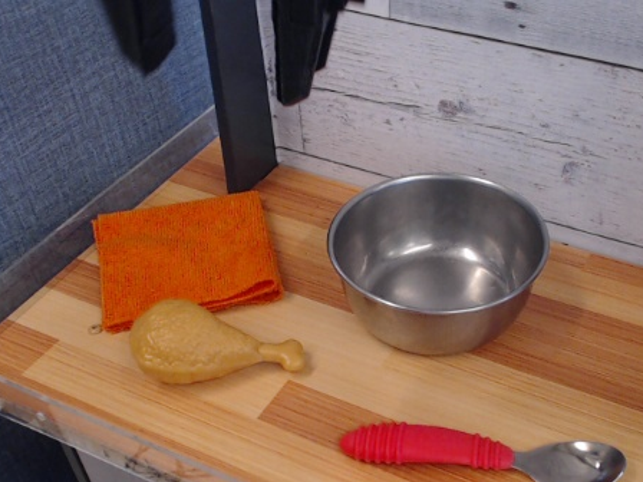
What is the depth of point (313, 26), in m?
0.276
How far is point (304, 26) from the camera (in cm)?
27.6
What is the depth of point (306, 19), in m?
0.274
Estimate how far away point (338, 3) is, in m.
0.278
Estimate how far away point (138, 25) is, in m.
0.293
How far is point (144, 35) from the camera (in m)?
0.299
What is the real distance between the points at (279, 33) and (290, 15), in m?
0.009
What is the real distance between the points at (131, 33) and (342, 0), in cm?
7.5
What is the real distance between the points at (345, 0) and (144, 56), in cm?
7.7
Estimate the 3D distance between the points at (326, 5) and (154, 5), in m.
0.066
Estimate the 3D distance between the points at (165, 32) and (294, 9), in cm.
6.8
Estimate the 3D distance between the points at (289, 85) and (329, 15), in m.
0.027
